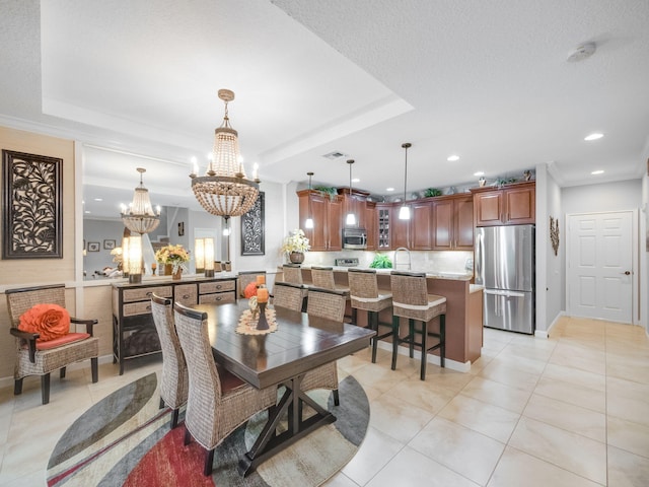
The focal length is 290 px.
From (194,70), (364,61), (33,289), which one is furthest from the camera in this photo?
(33,289)

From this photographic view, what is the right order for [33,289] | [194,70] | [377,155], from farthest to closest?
1. [377,155]
2. [33,289]
3. [194,70]

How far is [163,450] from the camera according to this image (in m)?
1.92

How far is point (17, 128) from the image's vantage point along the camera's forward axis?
2896 mm

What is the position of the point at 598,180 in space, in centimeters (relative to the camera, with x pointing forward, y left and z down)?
(528, -501, -116)

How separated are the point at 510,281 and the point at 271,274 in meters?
3.96

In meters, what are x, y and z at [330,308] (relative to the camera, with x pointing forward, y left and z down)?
(2.53, -0.05, 0.57)

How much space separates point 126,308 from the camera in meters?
3.14

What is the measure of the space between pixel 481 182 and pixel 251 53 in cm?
448

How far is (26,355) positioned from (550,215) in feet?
22.4

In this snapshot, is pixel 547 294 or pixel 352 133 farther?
pixel 547 294

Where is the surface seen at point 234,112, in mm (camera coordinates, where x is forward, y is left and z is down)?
(3047, 947, -1386)

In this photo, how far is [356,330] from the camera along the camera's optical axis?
7.11 feet

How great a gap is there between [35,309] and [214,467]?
2234mm

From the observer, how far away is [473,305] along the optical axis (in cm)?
342

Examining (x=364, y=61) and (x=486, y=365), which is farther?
(x=486, y=365)

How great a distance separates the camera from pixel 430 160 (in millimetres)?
4258

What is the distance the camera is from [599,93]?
2.38 meters

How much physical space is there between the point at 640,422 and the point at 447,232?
12.9 feet

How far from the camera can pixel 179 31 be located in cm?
191

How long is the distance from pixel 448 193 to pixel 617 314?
3660 mm

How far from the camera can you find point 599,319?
5.41 meters
